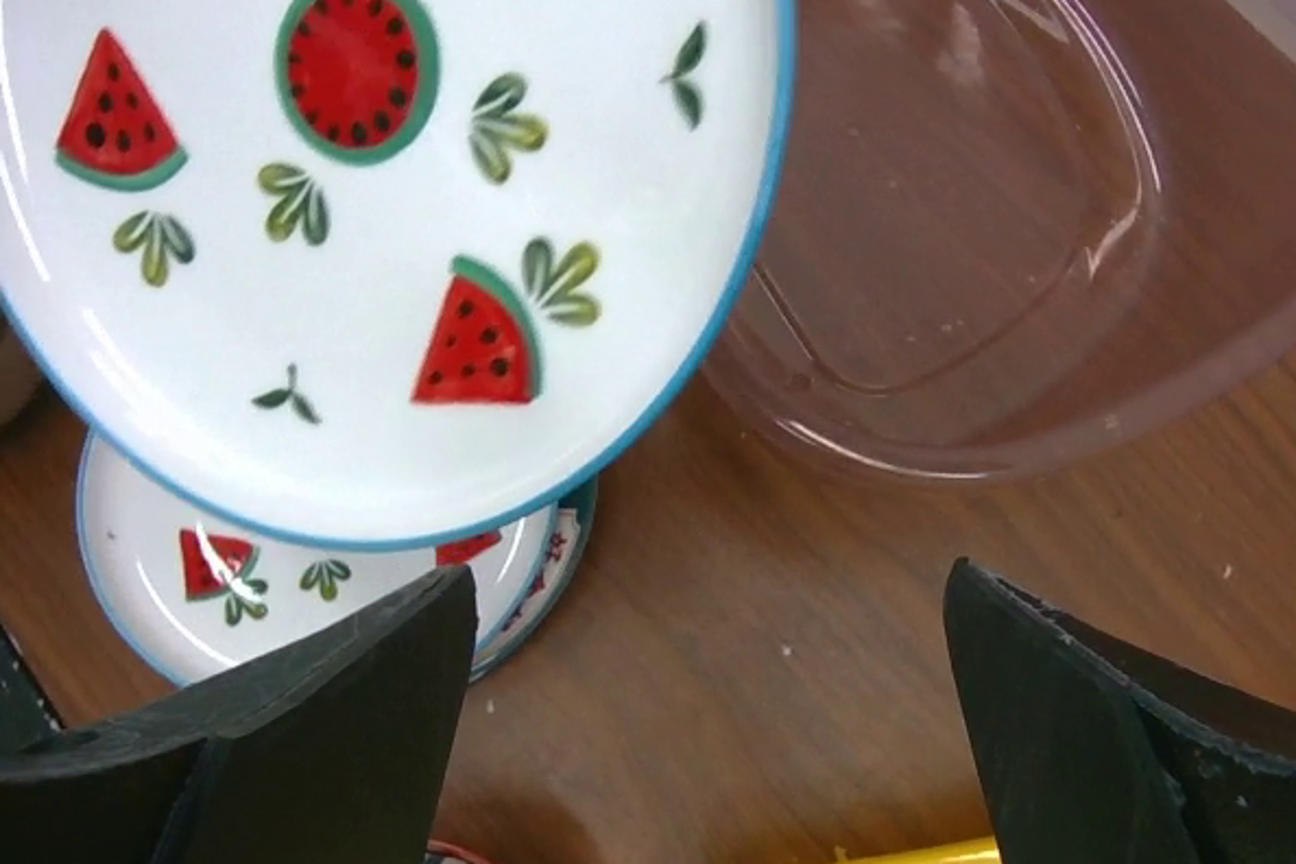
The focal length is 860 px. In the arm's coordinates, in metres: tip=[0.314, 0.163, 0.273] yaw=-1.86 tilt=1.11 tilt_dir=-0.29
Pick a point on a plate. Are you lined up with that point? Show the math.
Plate: pixel (376, 236)
Spot straight below the gripper: (713, 646)
Error right in the picture ≈ -0.077 m
Error up in the picture ≈ 0.083 m
Picture right, in the arm's axes = (cos(yaw), sin(yaw)) = (cos(-1.86), sin(-1.86)) = (-0.285, -0.958)
Picture up, in the arm's axes = (-sin(yaw), cos(yaw)) = (0.958, -0.285)
Move = error right × picture right + error up × picture up = -0.077 × (-0.285, -0.958) + 0.083 × (0.958, -0.285) = (0.101, 0.050) m
Goal = tip + move = (0.314, 0.163) + (0.101, 0.050) = (0.415, 0.213) m
Length of the move = √(0.101² + 0.050²) = 0.113 m
Lined up (within 0.02 m)? 0.113 ≥ 0.02, so no
